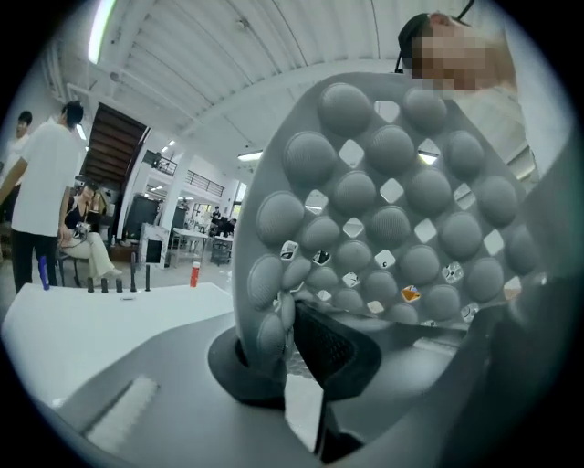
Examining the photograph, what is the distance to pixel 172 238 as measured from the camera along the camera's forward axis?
247.2cm

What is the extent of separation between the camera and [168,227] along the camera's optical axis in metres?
2.20

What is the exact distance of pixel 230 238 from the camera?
150.30 inches

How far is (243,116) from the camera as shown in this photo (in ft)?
5.52

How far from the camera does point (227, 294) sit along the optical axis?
1015 mm

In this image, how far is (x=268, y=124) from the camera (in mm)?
1822

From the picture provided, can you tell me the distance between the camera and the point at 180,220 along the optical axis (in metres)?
2.64

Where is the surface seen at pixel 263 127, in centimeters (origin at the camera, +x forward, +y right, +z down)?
(190.3, -46.1, -172.4)

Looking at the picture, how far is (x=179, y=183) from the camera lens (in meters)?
2.25

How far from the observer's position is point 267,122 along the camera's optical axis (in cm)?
178.5
